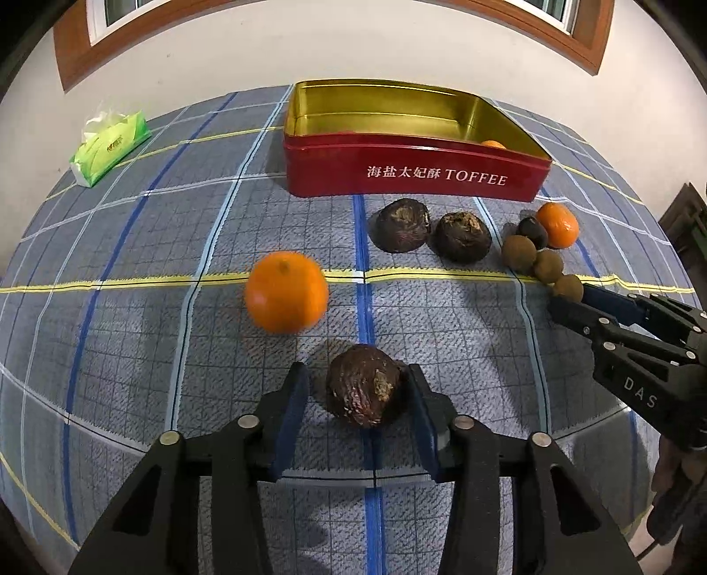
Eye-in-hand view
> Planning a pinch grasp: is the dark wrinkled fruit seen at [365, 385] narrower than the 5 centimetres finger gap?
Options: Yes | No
Yes
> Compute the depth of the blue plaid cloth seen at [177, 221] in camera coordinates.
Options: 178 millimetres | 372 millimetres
178 millimetres
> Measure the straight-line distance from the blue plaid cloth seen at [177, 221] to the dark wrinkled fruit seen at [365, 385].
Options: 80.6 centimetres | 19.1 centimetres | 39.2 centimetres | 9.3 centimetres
19.1 centimetres
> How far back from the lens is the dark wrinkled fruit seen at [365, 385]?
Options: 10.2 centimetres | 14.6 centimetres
10.2 centimetres
